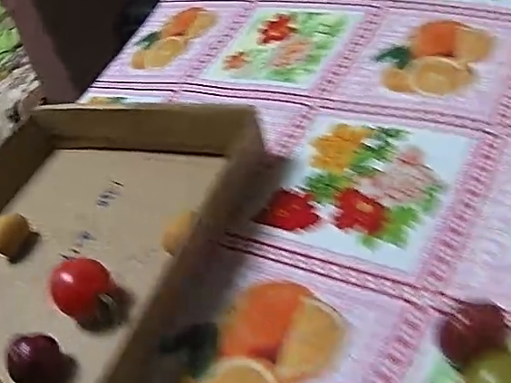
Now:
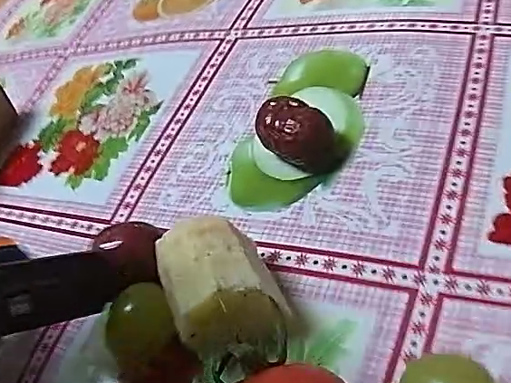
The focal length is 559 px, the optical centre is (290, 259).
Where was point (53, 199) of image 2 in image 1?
[347, 255]
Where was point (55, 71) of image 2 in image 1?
[306, 121]
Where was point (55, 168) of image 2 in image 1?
[339, 224]
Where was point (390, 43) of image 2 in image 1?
out of view
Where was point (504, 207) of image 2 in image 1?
out of view
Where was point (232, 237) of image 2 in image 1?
out of view
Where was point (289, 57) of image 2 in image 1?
out of view
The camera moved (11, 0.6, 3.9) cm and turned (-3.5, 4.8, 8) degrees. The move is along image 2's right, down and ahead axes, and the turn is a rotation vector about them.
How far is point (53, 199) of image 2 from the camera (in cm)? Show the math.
In image 1: (347, 255)
Lens distortion: too large to triangulate
Depth ≈ 23.5 cm
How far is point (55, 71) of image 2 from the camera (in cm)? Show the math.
In image 1: (306, 121)
Lens distortion: too large to triangulate
Depth ≈ 30.6 cm
